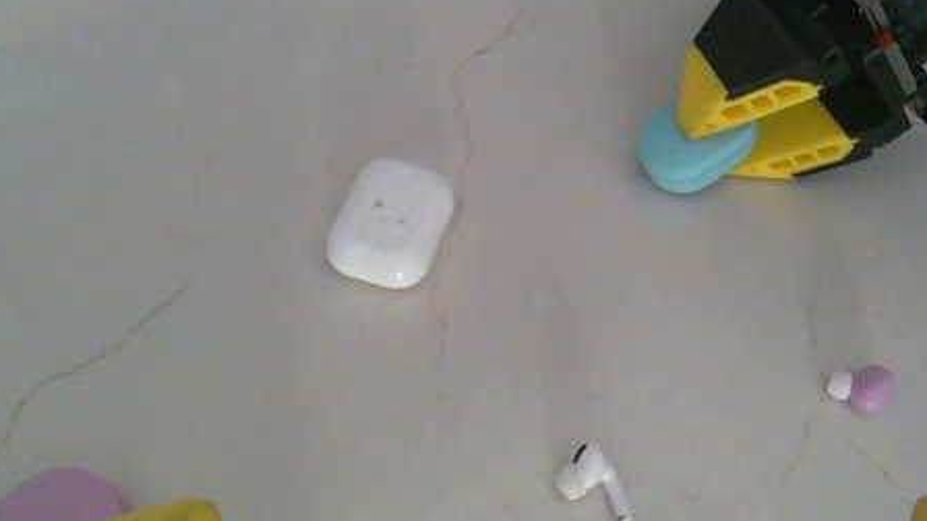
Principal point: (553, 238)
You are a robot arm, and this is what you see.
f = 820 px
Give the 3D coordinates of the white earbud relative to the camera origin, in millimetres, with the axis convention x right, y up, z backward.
15, -90, -304
